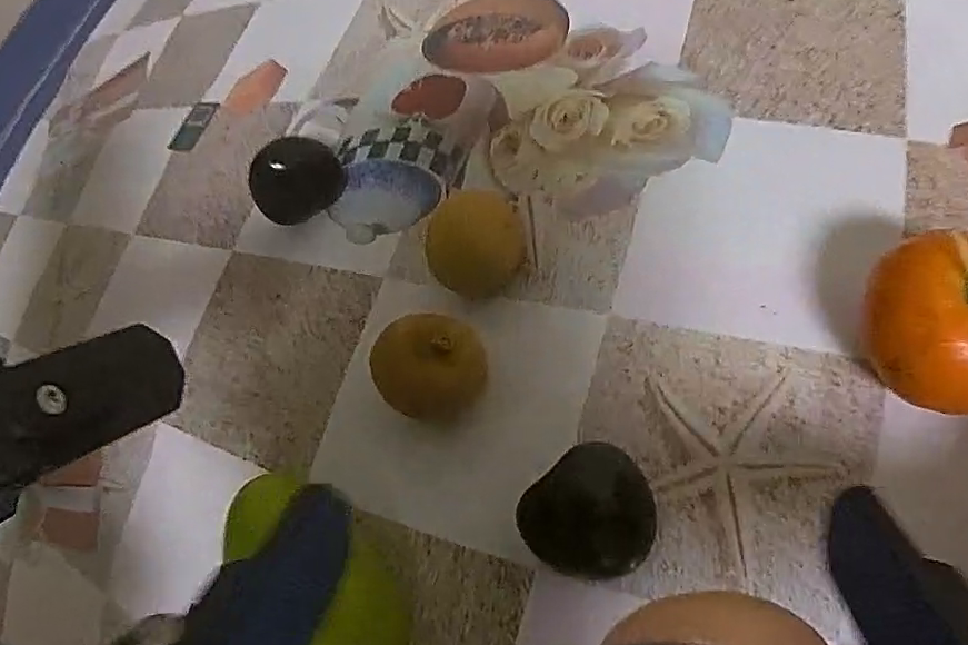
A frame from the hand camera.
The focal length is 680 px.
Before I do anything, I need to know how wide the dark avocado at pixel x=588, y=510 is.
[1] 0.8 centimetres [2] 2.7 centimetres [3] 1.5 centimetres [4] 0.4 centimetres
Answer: [2]
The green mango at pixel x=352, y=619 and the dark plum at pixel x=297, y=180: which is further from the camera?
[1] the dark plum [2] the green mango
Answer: [1]
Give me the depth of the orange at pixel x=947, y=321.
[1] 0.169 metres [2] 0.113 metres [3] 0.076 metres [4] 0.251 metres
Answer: [2]
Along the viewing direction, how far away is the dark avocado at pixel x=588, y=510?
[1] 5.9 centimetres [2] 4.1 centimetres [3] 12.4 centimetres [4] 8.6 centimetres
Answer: [3]
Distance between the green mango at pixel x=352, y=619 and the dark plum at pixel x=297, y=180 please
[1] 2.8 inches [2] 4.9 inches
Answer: [2]
